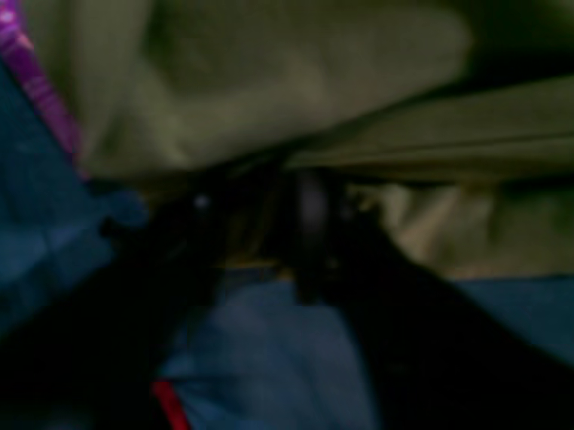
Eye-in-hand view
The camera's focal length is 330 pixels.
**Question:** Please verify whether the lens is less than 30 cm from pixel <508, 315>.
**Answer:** yep

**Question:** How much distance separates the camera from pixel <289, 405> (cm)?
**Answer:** 15.1 cm

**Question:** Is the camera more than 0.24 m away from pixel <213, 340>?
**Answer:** nope

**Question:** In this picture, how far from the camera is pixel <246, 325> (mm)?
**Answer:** 139 mm

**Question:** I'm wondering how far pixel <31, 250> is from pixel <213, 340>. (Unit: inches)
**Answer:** 3.3 in

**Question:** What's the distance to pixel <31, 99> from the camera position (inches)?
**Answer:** 4.2 in

